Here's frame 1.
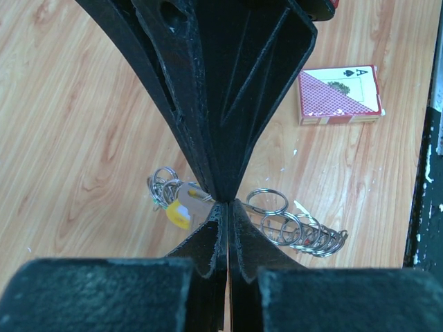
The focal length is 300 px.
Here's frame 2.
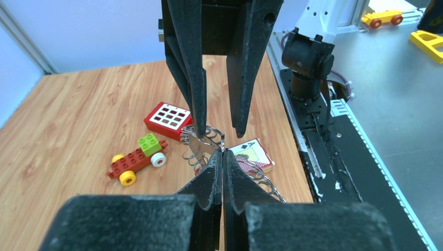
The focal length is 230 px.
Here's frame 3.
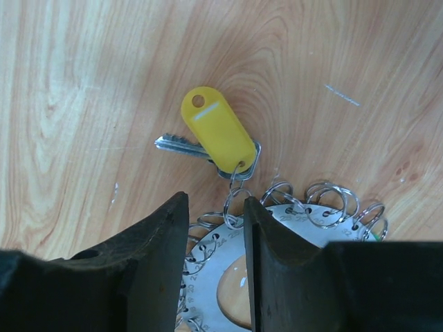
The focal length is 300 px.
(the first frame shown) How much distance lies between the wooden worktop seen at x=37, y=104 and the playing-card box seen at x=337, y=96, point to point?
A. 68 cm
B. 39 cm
B
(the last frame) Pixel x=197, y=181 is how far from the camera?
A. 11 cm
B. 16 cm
B
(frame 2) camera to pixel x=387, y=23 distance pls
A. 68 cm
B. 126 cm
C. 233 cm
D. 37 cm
A
